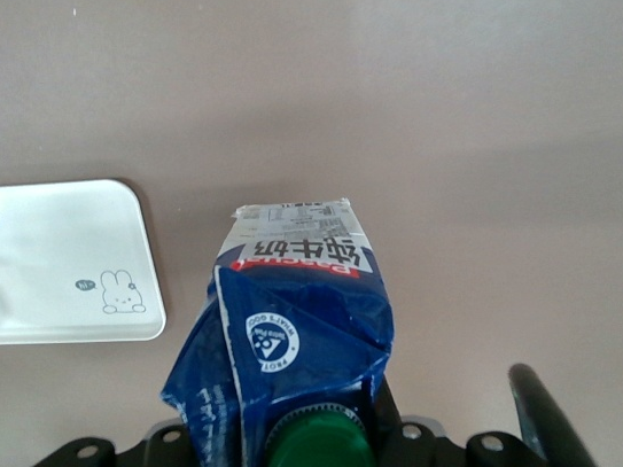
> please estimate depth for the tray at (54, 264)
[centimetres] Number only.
58
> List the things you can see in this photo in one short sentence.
There is a blue and white package, a white tray, a round green object and black gripper parts.
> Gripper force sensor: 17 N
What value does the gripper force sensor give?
It reads 17 N.
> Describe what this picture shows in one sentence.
A crumpled package with printed writing stands by the gripper on a plain greyish-beige surface, with part of a rounded tray to the left.
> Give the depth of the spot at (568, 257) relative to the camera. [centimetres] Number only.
51
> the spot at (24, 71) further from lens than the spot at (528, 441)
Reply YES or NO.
YES.
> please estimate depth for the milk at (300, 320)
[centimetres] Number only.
14
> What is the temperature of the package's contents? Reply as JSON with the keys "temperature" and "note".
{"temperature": null, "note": "The photo can't show how warm or cold the contents are."}
